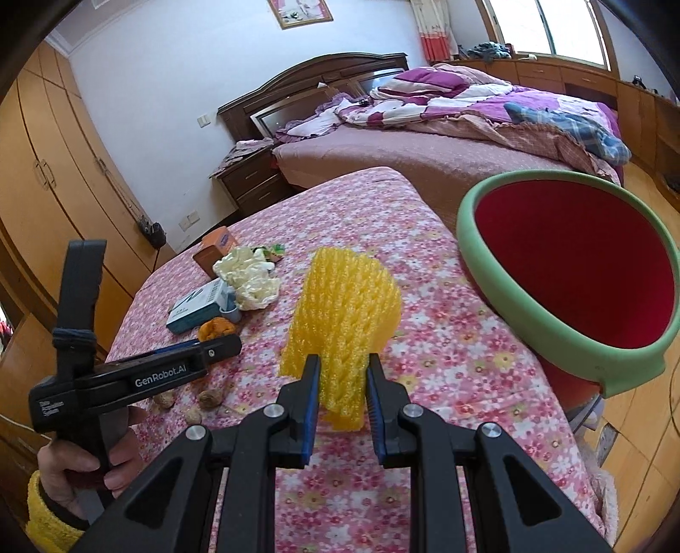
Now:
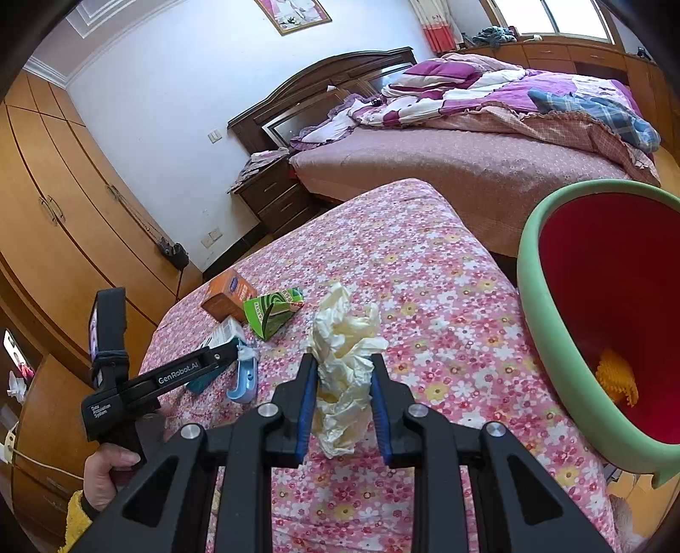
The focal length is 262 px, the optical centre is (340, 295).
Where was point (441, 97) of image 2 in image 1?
[425, 103]
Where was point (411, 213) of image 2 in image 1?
[380, 190]
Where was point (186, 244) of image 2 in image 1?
[164, 224]
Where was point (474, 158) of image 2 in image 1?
[446, 159]
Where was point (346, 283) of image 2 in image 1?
[322, 237]
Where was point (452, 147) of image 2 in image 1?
[428, 149]
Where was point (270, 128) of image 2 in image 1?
[258, 118]
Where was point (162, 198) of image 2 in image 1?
[145, 177]
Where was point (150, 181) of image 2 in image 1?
[136, 159]
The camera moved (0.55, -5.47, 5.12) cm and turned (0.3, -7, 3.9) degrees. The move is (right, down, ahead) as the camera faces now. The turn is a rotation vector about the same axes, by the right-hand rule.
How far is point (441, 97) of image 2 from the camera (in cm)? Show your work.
Match in image 1: (425, 103)
Lens distortion: too large to triangulate
Depth by eye: about 101.2 cm
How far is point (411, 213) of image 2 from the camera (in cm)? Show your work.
Match in image 1: (380, 190)
Lens distortion: too large to triangulate
Depth by eye: about 27.8 cm
